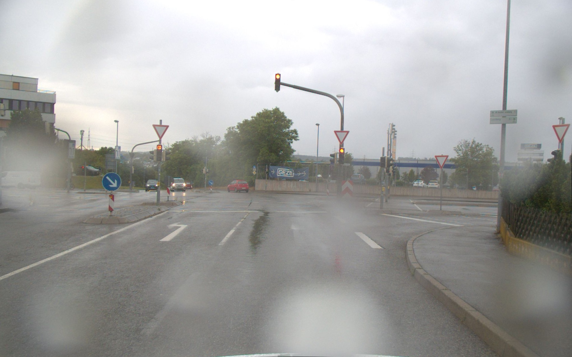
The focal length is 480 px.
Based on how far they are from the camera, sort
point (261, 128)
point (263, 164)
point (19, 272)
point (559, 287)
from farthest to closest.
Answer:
point (263, 164) → point (261, 128) → point (19, 272) → point (559, 287)

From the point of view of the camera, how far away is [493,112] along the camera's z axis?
1553 centimetres

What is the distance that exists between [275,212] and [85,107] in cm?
923

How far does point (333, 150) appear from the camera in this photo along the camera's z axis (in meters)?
22.1

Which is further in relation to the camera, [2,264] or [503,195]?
[503,195]

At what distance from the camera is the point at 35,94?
7895 cm

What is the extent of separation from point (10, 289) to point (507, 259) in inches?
322

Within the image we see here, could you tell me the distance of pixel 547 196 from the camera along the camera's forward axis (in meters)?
8.88

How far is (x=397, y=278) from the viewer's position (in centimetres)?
743

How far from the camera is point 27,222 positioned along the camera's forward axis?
49.8ft

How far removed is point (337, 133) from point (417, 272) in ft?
59.8

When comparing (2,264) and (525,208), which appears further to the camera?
(525,208)

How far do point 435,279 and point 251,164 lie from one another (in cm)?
6399

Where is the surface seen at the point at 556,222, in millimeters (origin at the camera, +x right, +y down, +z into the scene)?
(4301, 731, 7794)

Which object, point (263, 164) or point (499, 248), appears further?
point (263, 164)

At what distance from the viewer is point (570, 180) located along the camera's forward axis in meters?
8.09

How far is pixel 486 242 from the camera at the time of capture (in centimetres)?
1170

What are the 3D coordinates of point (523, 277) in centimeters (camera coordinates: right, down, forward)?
(344, 144, 712)

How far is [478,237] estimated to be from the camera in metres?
13.1

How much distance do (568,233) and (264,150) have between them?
60.3 meters

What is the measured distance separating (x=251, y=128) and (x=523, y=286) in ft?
206

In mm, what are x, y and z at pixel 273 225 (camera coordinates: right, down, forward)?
(-555, 1526, 15410)

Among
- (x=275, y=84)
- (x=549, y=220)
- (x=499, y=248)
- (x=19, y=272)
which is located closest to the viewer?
(x=19, y=272)
